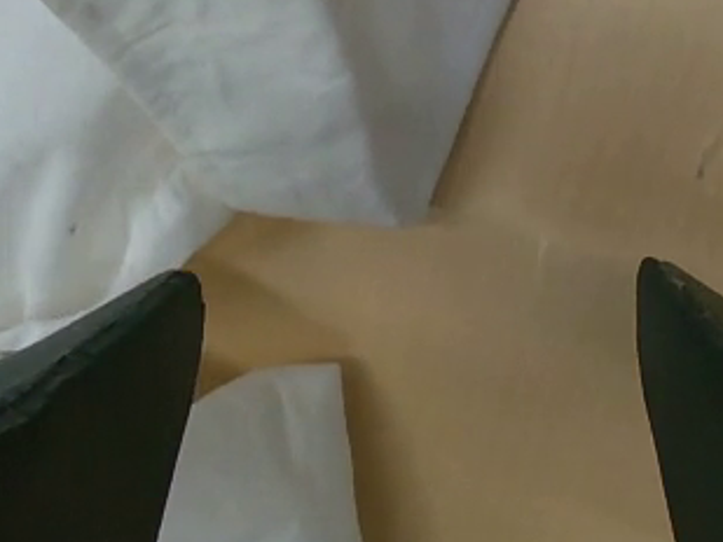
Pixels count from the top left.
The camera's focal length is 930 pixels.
Range to pixel (x=600, y=122)?
1: 0.914 m
2: 0.203 m
3: 0.430 m

2: 0.203 m

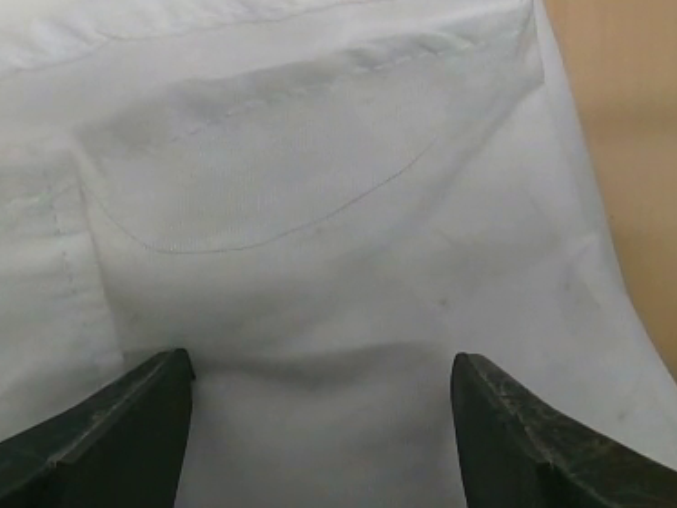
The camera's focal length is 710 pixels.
Range to pixel (x=97, y=351)?
1: 0.589 m
2: 0.294 m
3: 0.146 m

3: 0.146 m

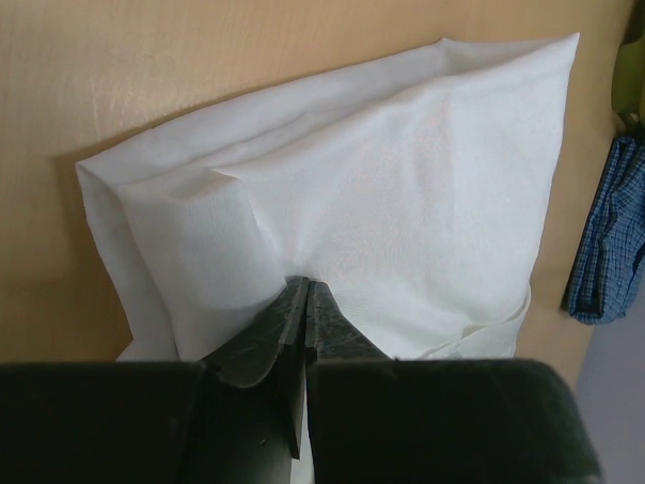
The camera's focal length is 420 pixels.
Range to pixel (x=591, y=231)?
1: 0.925 m
2: 0.447 m

2: 0.447 m

